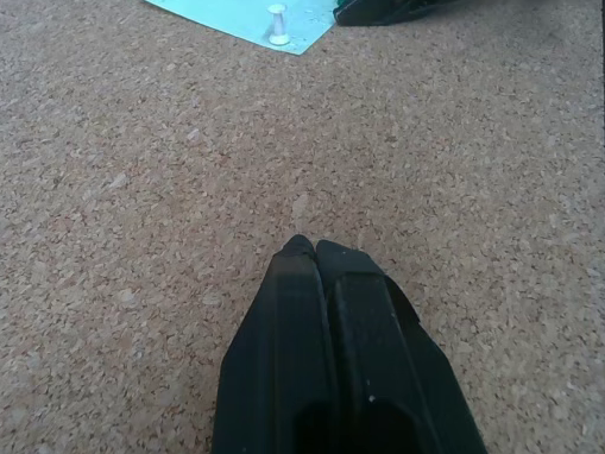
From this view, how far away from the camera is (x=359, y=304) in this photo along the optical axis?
73 mm

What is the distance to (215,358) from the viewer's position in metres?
0.094

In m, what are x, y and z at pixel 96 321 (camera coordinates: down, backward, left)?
(0.020, -0.098, 0.044)

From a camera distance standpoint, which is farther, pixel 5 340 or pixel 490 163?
pixel 490 163

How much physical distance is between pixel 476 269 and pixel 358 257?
32mm

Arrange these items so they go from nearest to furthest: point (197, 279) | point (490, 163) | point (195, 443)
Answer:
point (195, 443), point (197, 279), point (490, 163)

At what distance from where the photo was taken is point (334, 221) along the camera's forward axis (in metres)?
0.115

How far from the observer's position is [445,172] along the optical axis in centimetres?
12.6

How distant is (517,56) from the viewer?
6.23 inches

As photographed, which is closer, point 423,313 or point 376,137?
point 423,313

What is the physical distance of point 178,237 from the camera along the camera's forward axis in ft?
0.367

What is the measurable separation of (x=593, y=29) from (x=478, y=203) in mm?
100

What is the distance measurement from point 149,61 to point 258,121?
2.03 inches

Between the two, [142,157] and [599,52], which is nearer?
[142,157]

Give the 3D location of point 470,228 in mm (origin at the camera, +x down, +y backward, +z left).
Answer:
(0, -115, -40)

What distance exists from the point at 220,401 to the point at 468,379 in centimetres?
5.2

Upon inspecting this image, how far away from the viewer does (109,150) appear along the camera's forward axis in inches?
5.11

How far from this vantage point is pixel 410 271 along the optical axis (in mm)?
107

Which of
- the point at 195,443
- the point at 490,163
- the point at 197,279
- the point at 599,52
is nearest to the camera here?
the point at 195,443

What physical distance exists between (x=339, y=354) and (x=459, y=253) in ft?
0.186

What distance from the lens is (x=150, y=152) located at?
0.129 metres

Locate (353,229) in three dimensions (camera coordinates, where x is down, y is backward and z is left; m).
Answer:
(0.001, -0.114, -0.012)

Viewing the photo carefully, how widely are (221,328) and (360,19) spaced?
0.125 m
